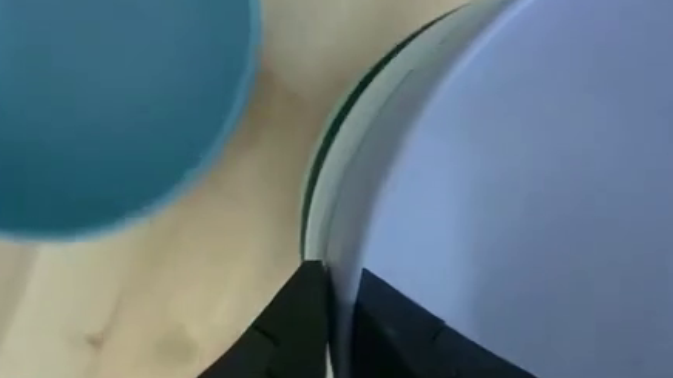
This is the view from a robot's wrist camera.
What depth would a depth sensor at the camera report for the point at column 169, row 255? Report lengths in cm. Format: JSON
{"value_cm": 23.7}

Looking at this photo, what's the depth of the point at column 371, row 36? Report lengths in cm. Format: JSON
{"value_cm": 23.8}

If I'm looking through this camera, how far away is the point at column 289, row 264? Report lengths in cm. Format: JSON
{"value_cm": 24.6}

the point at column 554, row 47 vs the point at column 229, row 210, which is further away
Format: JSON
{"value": "point at column 229, row 210"}

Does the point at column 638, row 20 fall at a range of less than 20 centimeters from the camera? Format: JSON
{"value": true}

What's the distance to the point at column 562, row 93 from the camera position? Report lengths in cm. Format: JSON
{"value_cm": 12.2}

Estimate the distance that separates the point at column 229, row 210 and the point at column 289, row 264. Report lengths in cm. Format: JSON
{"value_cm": 4.0}

